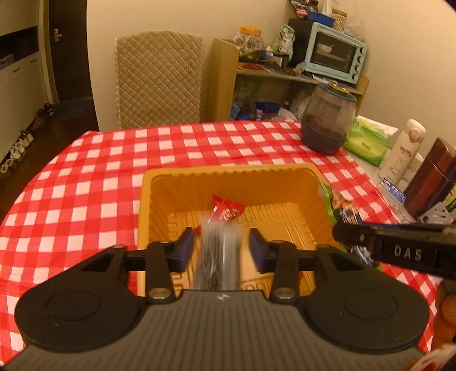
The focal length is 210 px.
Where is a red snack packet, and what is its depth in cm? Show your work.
Pixel: (225, 210)
Edge pixels: (213, 208), (240, 214)
Apparent size = √((240 - 213)² + (214 - 208)²) = 28 px
Real size ≈ 3.8 cm
Depth = focal length × real size / apparent size = 210 × 3.8 / 28 = 28.5 cm
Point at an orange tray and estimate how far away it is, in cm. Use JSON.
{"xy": [285, 202], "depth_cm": 35.3}
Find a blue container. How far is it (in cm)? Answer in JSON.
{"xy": [314, 16], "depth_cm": 78.0}
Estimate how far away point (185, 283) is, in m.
0.234
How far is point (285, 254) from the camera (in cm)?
8.9
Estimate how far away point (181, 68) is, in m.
0.907
